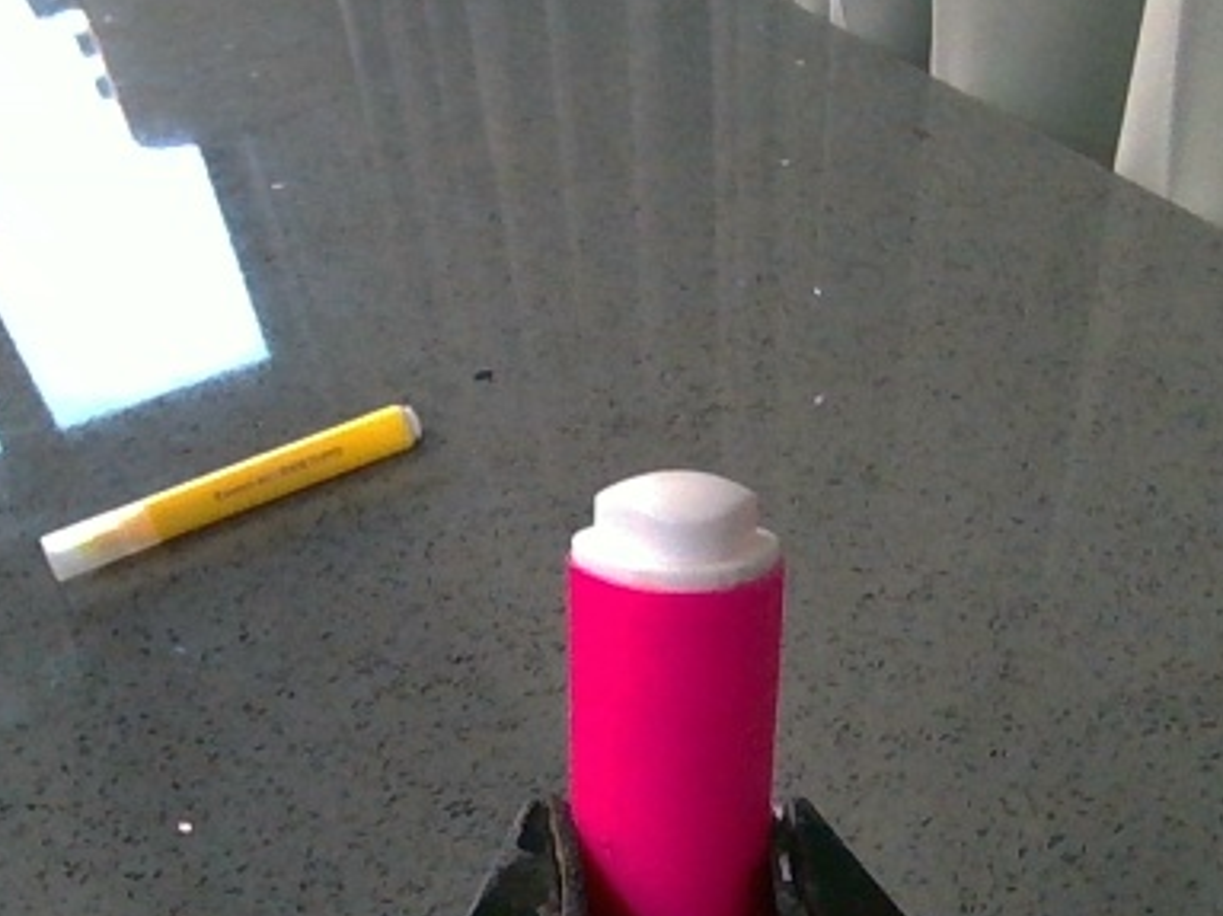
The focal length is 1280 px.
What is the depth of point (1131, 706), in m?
0.329
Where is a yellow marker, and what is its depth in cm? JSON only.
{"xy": [234, 489], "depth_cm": 43.4}
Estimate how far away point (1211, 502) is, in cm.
38.2
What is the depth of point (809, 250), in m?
0.521
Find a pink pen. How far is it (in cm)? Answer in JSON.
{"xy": [672, 738], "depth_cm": 8.7}
